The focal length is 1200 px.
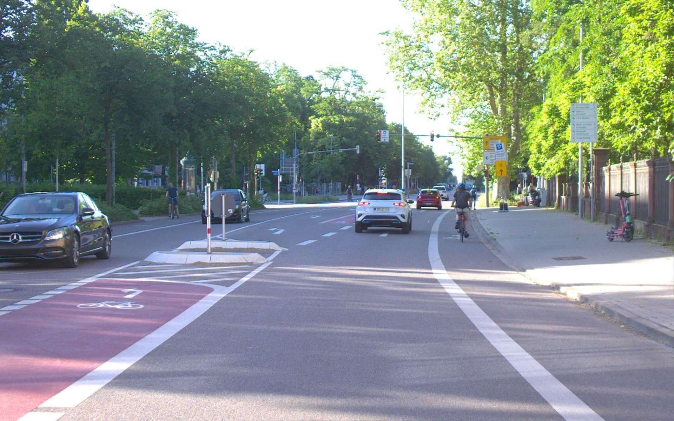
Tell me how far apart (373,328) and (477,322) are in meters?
1.34

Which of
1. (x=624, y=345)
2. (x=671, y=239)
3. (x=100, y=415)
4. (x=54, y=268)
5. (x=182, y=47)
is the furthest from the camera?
(x=182, y=47)

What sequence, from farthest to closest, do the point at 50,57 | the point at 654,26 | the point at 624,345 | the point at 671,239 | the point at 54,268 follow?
the point at 50,57, the point at 671,239, the point at 654,26, the point at 54,268, the point at 624,345

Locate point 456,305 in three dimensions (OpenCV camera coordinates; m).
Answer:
(1.55, 1.26, 15.31)

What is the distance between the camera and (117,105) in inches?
2157

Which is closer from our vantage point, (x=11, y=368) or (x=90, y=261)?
(x=11, y=368)

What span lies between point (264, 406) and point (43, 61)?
99.2 feet

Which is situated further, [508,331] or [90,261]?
[90,261]

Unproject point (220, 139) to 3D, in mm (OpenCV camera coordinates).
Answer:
(-6709, -3938, 70940)

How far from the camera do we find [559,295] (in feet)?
55.7

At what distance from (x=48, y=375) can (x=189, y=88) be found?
5712 centimetres

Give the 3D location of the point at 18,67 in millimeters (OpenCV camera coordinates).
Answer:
(-9179, -3992, 34848)

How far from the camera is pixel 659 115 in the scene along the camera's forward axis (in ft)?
81.6

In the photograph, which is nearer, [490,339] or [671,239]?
[490,339]

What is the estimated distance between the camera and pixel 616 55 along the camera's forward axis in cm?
3187

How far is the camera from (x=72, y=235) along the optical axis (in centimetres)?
2216

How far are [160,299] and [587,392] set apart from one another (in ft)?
25.9

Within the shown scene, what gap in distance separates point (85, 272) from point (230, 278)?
9.94ft

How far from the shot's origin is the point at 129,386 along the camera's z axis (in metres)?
8.91

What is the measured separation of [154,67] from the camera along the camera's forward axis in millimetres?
53099

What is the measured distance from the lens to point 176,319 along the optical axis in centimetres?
1329

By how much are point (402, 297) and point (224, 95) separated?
51.6 metres

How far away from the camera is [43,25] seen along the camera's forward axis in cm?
3507
